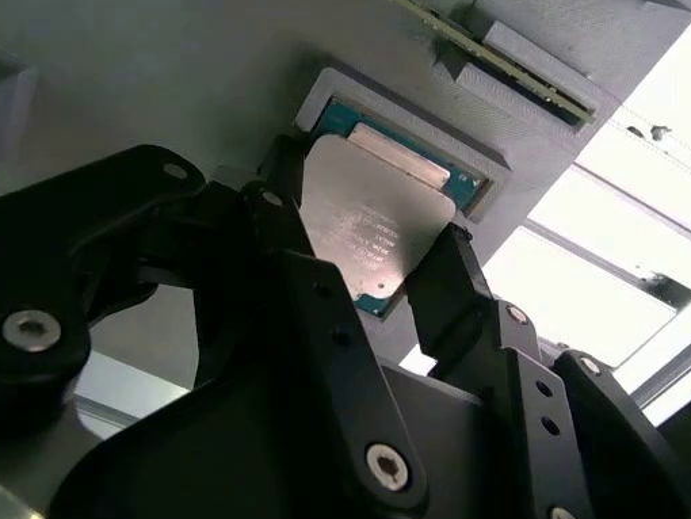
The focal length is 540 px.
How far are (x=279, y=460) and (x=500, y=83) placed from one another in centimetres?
9.2

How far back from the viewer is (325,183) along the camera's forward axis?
0.138m

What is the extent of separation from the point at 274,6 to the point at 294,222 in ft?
0.204

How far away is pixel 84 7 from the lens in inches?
5.15

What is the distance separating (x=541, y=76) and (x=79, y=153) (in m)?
0.127

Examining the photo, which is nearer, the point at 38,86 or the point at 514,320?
the point at 514,320

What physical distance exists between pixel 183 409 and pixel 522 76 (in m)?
0.096

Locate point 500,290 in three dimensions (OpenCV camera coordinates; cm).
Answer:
(5.3, 1.0, 18.4)

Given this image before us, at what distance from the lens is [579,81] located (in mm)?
118

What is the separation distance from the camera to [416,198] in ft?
0.463

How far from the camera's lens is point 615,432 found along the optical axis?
0.099 meters

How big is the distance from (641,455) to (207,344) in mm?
79

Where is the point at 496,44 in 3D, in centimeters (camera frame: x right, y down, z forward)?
(3.2, -4.6, 11.3)

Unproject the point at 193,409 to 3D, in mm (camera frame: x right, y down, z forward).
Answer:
(-19, 19, 68)

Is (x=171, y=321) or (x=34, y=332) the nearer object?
(x=34, y=332)

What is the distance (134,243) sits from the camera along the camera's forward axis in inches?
3.83

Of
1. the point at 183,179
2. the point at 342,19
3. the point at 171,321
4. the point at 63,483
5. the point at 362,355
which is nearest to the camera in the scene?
the point at 63,483

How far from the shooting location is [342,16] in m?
0.132

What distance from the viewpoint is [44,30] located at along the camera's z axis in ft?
0.440

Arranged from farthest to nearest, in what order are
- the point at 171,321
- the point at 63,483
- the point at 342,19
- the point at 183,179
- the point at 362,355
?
the point at 171,321 → the point at 342,19 → the point at 183,179 → the point at 362,355 → the point at 63,483

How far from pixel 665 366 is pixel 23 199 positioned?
214 millimetres

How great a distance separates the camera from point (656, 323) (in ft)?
0.628
